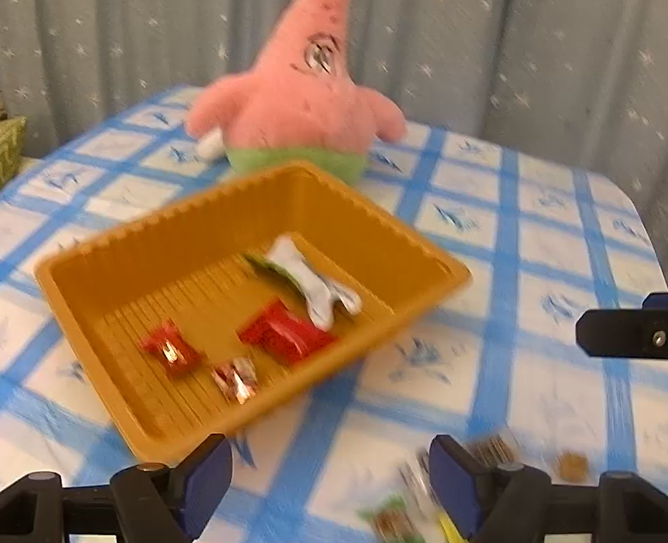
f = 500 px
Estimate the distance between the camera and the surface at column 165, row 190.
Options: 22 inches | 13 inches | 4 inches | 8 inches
22 inches

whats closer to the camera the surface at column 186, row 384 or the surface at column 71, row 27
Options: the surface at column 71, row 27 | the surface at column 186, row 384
the surface at column 186, row 384

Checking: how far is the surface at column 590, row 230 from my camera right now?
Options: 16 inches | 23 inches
23 inches

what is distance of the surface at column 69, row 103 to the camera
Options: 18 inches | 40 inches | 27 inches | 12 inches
40 inches

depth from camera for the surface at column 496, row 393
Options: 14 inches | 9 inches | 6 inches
14 inches

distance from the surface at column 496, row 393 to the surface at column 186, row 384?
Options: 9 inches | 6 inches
9 inches

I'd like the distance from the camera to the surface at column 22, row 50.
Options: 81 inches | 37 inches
37 inches

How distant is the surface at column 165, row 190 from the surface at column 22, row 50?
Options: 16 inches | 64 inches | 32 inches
32 inches

